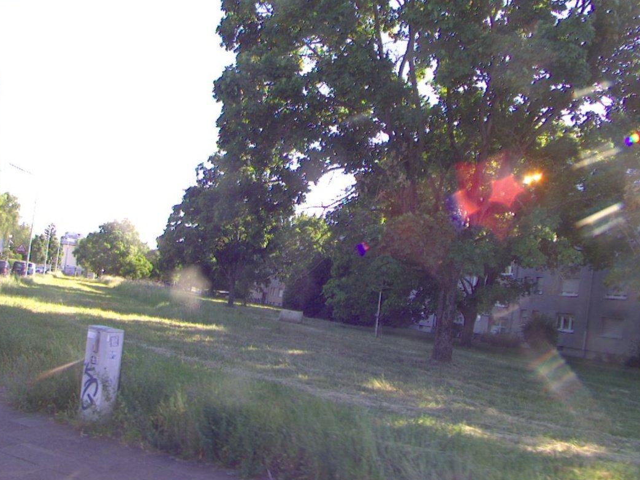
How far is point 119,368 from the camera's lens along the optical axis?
5712 mm

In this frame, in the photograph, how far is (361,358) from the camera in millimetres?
15432

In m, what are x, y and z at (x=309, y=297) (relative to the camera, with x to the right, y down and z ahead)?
(-0.95, 4.95, 53.45)

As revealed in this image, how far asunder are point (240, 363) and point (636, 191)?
9.43 m

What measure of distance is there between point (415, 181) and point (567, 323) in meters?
36.2

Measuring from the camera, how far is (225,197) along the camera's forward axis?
646 inches

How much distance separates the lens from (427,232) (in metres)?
14.0

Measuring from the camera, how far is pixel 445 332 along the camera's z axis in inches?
719

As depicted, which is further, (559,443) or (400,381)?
(400,381)

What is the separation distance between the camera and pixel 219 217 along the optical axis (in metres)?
16.0

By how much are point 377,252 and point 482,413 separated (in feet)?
19.4

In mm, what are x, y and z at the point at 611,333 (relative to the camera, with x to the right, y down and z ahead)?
(20558, 6543, 45012)

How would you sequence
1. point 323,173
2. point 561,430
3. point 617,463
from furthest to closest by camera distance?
1. point 323,173
2. point 561,430
3. point 617,463

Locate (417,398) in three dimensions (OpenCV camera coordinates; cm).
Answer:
(149, 237, 944)

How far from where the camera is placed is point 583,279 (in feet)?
156

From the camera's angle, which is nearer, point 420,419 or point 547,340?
point 420,419

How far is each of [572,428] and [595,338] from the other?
4042 cm

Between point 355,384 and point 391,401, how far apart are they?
151cm

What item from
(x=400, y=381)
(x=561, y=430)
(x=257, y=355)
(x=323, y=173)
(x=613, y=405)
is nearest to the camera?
(x=561, y=430)

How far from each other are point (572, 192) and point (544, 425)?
1135 centimetres

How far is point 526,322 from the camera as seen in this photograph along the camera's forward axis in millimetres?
51369

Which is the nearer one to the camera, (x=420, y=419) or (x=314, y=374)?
(x=420, y=419)

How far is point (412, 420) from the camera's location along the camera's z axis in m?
6.99
